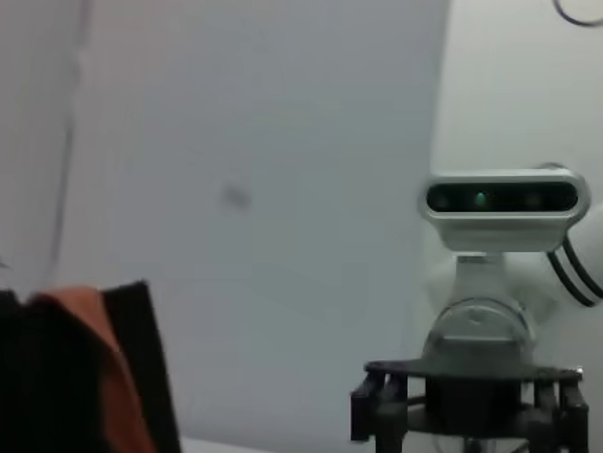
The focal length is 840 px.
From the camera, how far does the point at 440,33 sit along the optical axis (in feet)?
2.864

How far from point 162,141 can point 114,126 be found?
5.9 cm

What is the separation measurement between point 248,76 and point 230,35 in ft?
0.162

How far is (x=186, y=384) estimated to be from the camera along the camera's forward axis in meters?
0.916

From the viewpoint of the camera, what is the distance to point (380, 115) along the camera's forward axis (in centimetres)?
88.2

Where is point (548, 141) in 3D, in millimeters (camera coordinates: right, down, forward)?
(575, -197, 1960)

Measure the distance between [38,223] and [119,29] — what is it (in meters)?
0.230

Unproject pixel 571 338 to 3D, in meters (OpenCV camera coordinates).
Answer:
(0.622, 0.259, 1.926)

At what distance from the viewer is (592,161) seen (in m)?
1.938

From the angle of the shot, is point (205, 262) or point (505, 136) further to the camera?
point (505, 136)

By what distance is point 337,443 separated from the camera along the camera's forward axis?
87.9cm

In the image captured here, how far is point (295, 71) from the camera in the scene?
0.902 m

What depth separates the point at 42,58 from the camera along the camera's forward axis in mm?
893

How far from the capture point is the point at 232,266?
910mm

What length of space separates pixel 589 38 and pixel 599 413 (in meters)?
0.864

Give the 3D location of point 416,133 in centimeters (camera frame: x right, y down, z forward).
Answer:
(11.9, -9.7, 87.5)

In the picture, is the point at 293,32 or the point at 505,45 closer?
the point at 293,32

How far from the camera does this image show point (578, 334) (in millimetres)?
1923

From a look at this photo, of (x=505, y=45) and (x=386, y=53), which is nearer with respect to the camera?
(x=386, y=53)

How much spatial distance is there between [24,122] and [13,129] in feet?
0.064

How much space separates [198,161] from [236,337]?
0.195m
